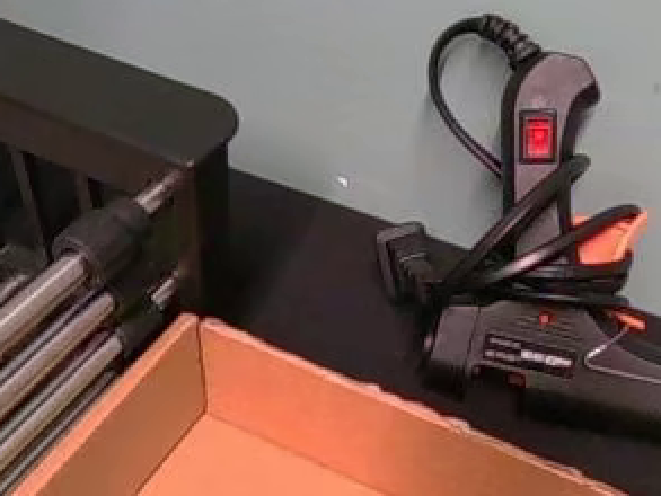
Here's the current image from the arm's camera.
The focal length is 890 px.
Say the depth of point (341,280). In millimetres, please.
327 millimeters
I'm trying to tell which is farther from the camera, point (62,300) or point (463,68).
point (463,68)
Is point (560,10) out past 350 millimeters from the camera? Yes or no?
no
